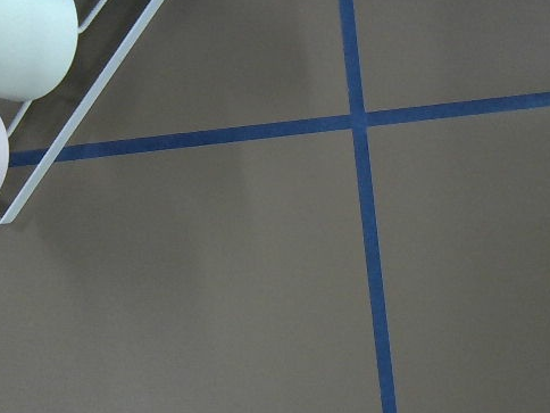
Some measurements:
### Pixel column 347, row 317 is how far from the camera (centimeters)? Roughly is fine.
36 cm

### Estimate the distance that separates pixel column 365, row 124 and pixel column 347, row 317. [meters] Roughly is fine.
0.13 m

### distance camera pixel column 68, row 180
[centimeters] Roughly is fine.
36 cm

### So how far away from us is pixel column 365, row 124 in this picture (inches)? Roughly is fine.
14 in

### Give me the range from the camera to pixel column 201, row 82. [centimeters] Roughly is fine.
35 cm

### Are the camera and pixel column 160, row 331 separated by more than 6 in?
yes

